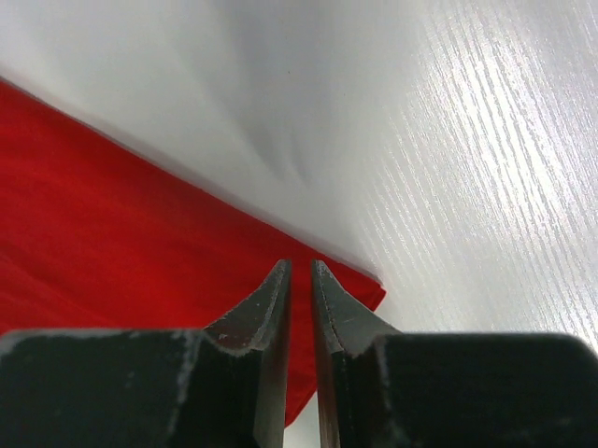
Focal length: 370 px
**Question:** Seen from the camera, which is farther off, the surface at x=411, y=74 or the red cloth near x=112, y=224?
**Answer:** The red cloth near x=112, y=224 is farther.

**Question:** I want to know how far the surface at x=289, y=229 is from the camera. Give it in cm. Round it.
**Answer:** Looks like 19 cm.

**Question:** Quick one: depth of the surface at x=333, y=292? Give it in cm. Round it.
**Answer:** I'd say 11 cm.

